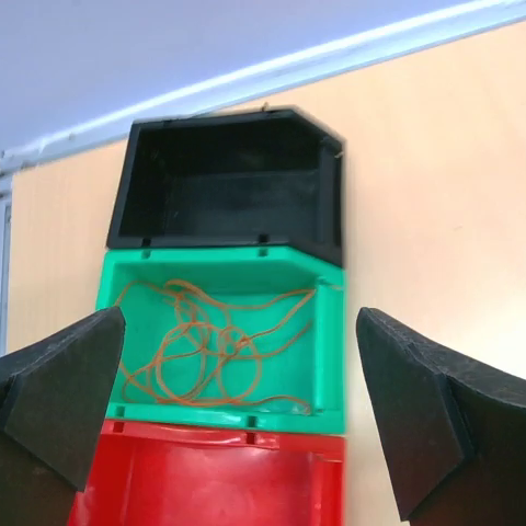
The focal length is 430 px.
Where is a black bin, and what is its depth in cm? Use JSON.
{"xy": [239, 180], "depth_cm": 41.4}
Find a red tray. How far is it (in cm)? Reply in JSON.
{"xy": [159, 473], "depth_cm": 33.8}
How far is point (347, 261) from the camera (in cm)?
36.8
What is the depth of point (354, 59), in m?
0.448
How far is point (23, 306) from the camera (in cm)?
42.0
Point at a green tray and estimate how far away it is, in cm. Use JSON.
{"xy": [244, 276], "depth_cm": 33.2}
